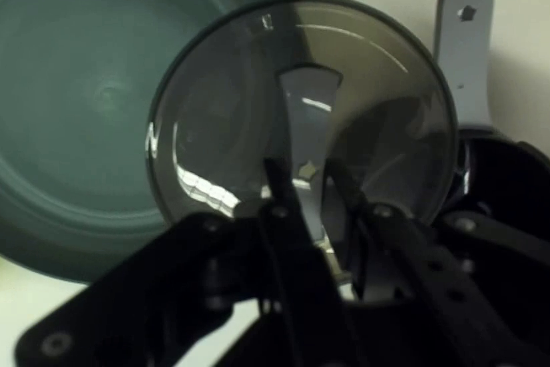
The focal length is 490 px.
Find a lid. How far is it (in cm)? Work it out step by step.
Pixel: (304, 84)
Endpoints: (152, 107), (453, 108)
Apparent span = sqrt((453 - 152)^2 + (108 - 107)^2) = 301 px
Physical span ≈ 10.8 cm
Depth = focal length * physical span / apparent span = 490 * 10.8 / 301 = 17.6 cm
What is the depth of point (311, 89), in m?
0.166
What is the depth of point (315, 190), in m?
0.169
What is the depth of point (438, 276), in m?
0.094
